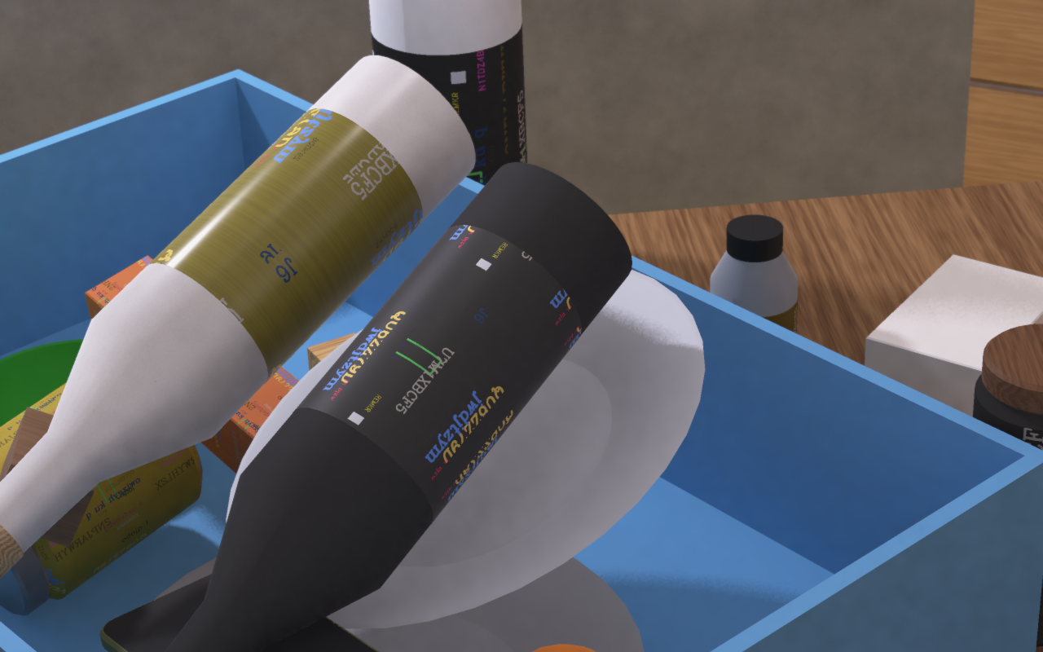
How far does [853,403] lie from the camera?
108.1cm

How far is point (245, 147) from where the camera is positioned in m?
1.412

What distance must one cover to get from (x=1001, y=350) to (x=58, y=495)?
16.60 inches

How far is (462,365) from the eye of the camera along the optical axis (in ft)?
3.227

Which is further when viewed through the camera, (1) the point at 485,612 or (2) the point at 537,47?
(2) the point at 537,47

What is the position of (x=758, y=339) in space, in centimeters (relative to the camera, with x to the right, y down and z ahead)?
(11.3, 0.6, 111.6)

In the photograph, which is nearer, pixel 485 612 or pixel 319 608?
pixel 319 608

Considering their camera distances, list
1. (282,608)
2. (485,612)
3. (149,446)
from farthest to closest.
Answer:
(485,612) > (149,446) > (282,608)

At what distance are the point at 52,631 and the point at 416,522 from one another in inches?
9.41

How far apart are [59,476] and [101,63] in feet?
2.341

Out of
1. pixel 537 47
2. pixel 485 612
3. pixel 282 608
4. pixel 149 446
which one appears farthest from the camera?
pixel 537 47

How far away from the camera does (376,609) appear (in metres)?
1.002

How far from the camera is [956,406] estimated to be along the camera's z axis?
1227mm

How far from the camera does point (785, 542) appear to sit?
1.156m

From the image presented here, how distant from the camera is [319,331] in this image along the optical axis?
1.360 metres

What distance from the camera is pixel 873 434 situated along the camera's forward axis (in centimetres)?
107.8

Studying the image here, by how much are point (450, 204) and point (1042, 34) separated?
1656 millimetres

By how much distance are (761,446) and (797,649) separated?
0.753 feet

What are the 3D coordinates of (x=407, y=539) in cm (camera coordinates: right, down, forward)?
(-4.8, 8.9, 97.6)

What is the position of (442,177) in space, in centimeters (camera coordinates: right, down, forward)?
(-3.7, -7.0, 110.2)

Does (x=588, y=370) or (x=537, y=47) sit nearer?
(x=588, y=370)

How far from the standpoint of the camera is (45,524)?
1016 millimetres

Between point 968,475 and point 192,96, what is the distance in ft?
1.820
